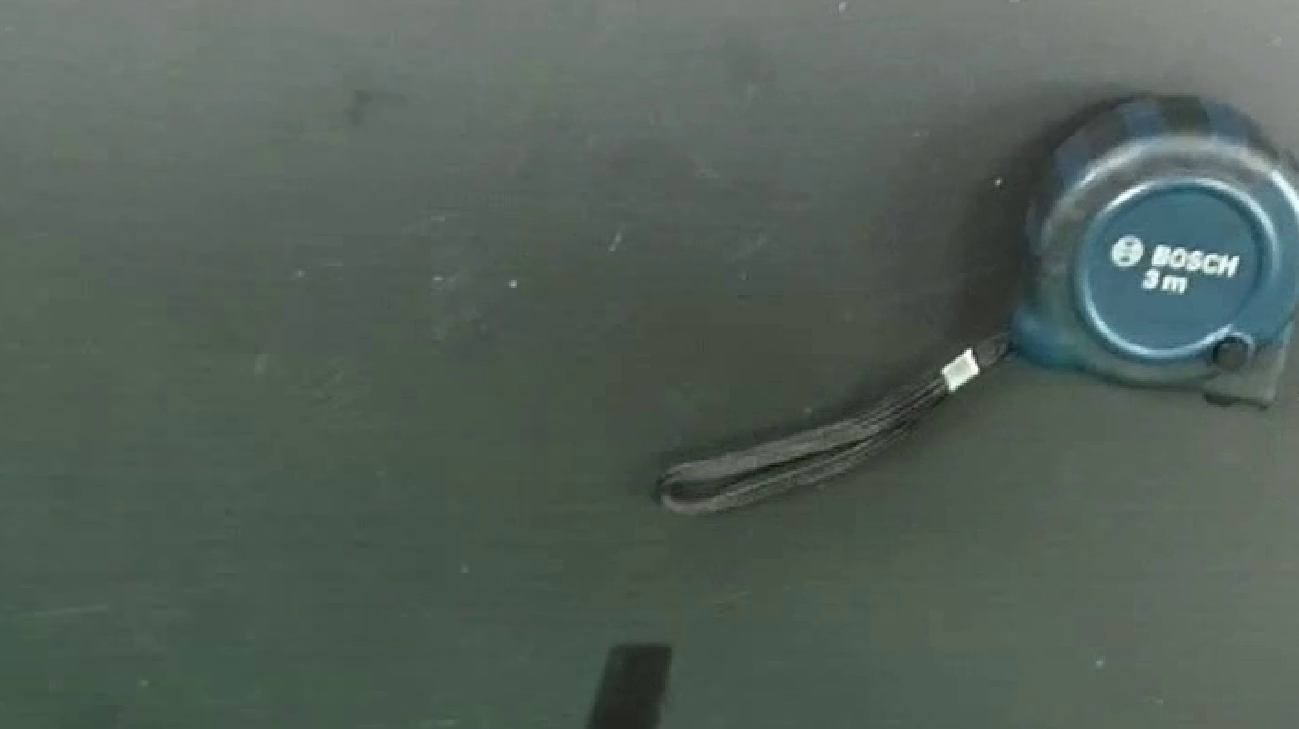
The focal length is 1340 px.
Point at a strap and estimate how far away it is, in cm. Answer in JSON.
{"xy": [720, 482], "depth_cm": 35.5}
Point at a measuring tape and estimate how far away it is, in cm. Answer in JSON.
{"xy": [1177, 217], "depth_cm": 27.9}
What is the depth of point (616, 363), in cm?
34.5
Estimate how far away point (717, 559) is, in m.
0.37
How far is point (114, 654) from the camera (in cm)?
40.5
